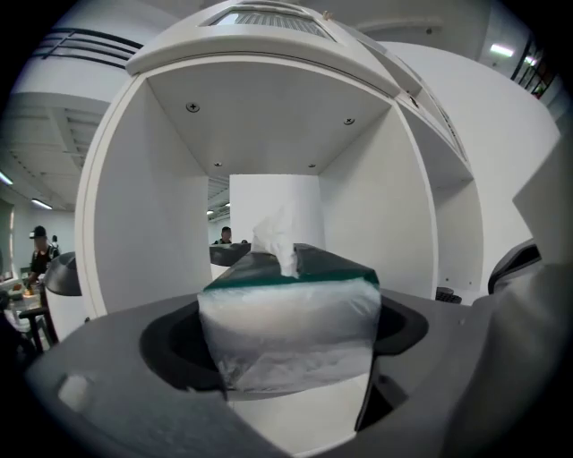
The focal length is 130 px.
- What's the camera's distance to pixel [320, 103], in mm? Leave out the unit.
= 115
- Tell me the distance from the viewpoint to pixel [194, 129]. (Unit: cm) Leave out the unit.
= 13
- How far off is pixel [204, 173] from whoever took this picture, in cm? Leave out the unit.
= 23
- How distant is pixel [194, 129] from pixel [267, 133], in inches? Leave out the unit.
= 4
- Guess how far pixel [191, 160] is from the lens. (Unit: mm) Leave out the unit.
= 169
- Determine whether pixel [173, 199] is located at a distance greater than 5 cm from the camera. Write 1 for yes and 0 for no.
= 1
